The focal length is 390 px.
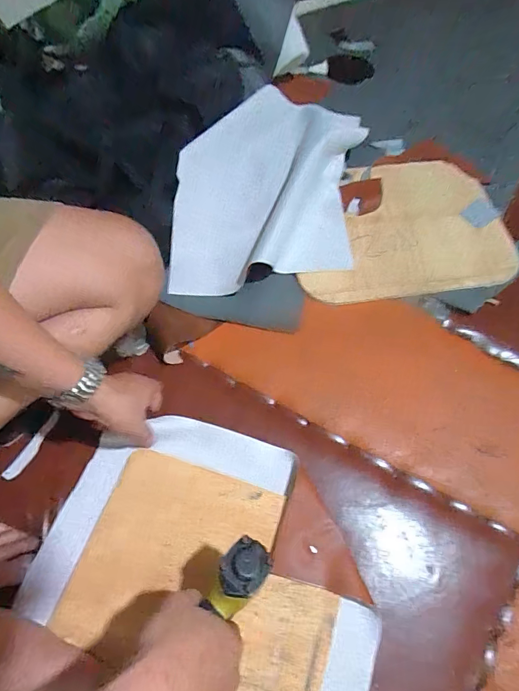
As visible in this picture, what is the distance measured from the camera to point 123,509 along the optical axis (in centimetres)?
50.2

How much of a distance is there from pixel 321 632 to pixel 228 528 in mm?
162

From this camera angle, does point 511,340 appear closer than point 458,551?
No

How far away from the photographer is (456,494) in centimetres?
51.2

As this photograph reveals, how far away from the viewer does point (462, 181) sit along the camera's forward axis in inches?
31.89

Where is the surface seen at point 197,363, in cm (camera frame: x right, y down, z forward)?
(-9.7, 3.0, 62.1)

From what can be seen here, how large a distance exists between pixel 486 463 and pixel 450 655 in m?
0.242

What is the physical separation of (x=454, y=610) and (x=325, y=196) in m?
0.699

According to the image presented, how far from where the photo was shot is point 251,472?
530 millimetres

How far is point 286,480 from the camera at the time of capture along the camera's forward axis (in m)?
0.522

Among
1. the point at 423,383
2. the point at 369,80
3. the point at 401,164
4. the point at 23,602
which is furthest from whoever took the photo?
the point at 369,80

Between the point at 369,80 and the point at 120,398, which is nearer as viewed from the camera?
the point at 120,398

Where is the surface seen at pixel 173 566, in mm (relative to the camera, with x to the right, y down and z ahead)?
(-106, 276, 477)

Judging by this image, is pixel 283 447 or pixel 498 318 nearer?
pixel 283 447

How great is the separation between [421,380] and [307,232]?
13.32 inches

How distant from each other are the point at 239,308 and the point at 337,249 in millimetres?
215

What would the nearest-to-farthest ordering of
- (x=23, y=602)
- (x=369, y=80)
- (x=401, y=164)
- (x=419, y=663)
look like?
(x=419, y=663)
(x=23, y=602)
(x=401, y=164)
(x=369, y=80)

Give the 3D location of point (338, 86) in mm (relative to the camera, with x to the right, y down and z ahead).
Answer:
(202, -656, 1023)

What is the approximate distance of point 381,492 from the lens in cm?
52.2

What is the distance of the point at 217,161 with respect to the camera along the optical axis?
74.8 centimetres

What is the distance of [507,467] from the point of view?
20.72 inches

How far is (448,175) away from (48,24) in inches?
32.08

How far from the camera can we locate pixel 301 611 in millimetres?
447
